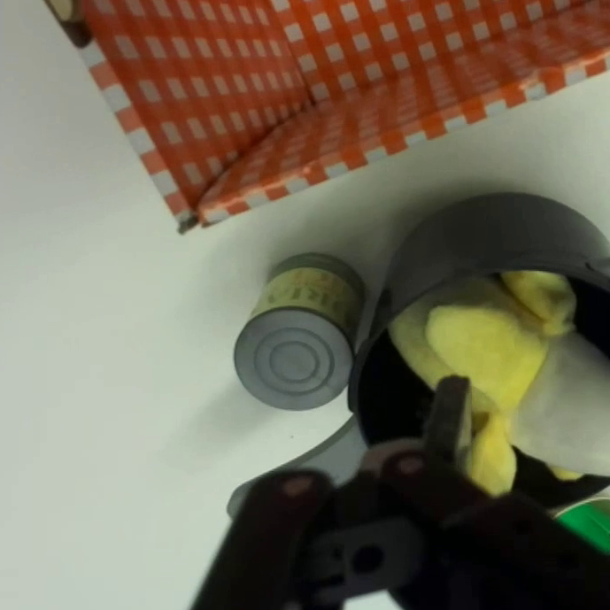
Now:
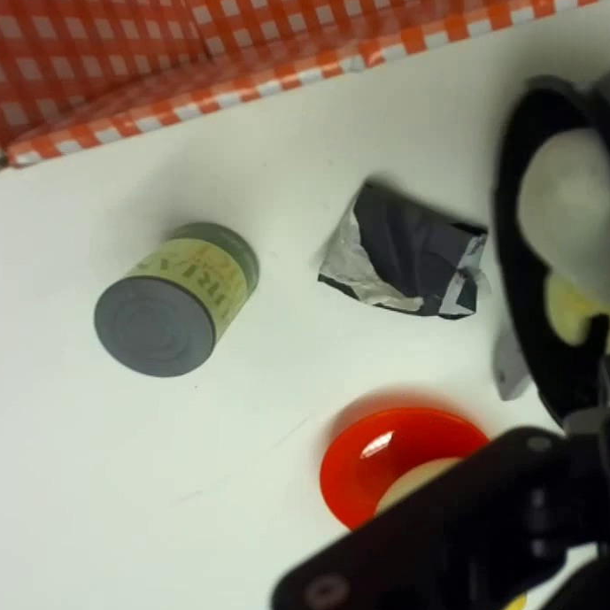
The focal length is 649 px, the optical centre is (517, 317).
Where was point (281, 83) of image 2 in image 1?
[464, 118]
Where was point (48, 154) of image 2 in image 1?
[236, 209]
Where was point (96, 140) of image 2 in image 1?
[285, 190]
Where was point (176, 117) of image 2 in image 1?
[364, 160]
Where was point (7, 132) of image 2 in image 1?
[192, 192]
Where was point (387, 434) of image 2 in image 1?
hidden
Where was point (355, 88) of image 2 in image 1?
hidden
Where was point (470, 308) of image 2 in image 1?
hidden
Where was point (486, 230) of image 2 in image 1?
hidden
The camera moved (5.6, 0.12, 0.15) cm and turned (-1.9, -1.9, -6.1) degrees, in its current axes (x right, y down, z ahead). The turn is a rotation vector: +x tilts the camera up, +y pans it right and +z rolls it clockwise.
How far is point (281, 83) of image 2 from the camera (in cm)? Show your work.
In image 1: (464, 118)
Lens distortion: small
Without the rotation = (464, 118) rotated by (1.9, 1.9, 6.1) degrees = (508, 91)
Disparity in x = 508 − 281 = 227 px
Pixels from centre = 508 − 517 = -9 px
Depth = (focal length × move right − pixels from centre × move ahead) ÷ disparity = (649 × 5.6 − (-9) × 0.15) ÷ 227 = (3634.4 − (-1.35)) ÷ 227 = 3635.75 ÷ 227 = 16.0 cm
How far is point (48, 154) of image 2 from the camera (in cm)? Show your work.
In image 1: (236, 209)
Lens distortion: small
Without the rotation = (236, 209) rotated by (1.9, 1.9, 6.1) degrees = (273, 160)
Disparity in x = 273 − 48 = 225 px
Pixels from centre = 273 − 517 = -244 px
Depth = (focal length × move right − pixels from centre × move ahead) ÷ disparity = (649 × 5.6 − (-244) × 0.15) ÷ 225 = (3634.4 − (-36.6)) ÷ 225 = 3671 ÷ 225 = 16.3 cm
